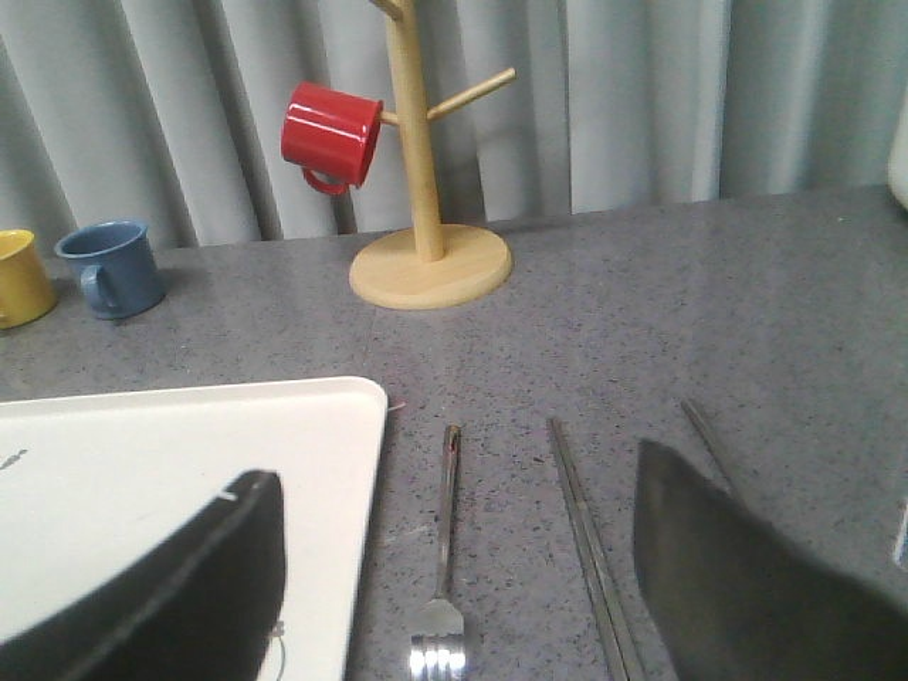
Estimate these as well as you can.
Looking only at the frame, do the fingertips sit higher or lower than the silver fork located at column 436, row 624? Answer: In the frame, the fingertips appear higher than the silver fork located at column 436, row 624.
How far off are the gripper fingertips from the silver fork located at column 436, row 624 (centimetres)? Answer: I'd put it at 24.0 cm.
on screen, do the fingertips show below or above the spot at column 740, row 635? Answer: The fingertips appear above the spot at column 740, row 635 in the camera image.
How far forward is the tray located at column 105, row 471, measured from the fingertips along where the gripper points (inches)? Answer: Estimated 11.1 in.
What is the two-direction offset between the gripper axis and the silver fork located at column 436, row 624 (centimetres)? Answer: Shift 1.1 cm to the left and 17.7 cm down.
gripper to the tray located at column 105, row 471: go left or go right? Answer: Left, as far as I can tell.
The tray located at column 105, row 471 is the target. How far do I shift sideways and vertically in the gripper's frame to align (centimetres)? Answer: The alignment correction needed for the tray located at column 105, row 471 in the gripper's own frame is 22.1 cm to the left and 17.1 cm down.
